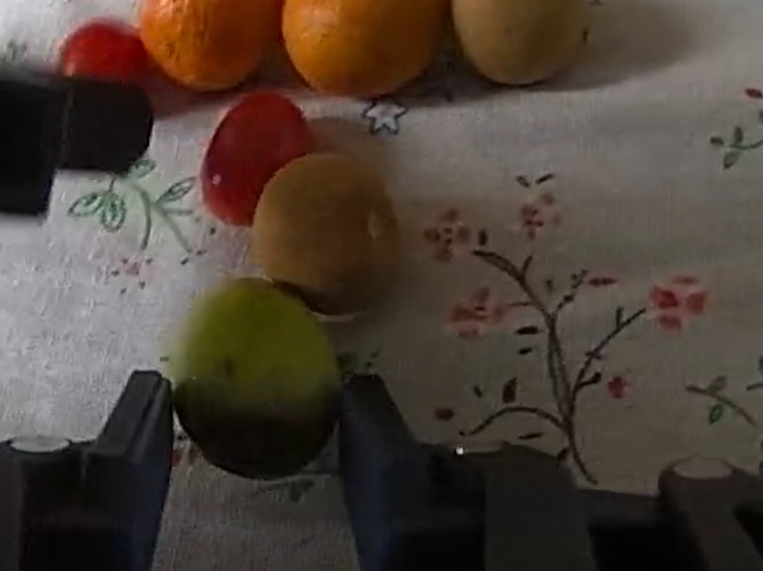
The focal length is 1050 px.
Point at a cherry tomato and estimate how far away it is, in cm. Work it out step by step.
Pixel: (259, 137)
Edge pixels: (206, 206), (293, 103)
Size in pixels = sqrt((293 - 206)**2 + (206 - 103)**2) = 135 px
Real size ~ 2.7 cm
Distance from the camera = focal length * real size / size in pixels = 1050 * 2.7 / 135 = 21.0 cm
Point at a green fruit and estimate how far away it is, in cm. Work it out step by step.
Pixel: (251, 364)
Edge pixels: (225, 284), (284, 475)
Size in pixels = sqrt((284 - 225)**2 + (475 - 284)**2) = 200 px
Real size ~ 2.8 cm
Distance from the camera = focal length * real size / size in pixels = 1050 * 2.8 / 200 = 14.7 cm
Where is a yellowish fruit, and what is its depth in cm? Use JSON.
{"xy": [517, 10], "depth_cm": 19.7}
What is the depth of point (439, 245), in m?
0.197
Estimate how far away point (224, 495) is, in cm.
17.9
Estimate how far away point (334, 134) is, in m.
0.216
